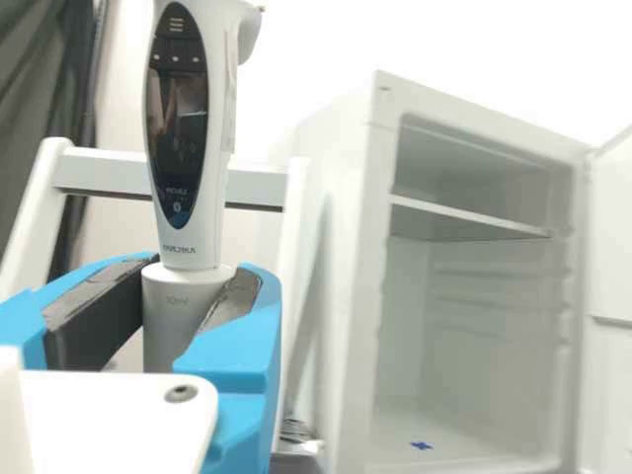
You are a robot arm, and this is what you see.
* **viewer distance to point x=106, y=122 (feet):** 4.3
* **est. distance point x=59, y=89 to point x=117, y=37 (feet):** 0.8
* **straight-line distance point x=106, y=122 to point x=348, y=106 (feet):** 3.6
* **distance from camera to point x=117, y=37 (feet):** 4.4
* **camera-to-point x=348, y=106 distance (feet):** 1.5
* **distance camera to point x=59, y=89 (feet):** 4.1
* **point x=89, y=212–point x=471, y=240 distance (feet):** 3.7
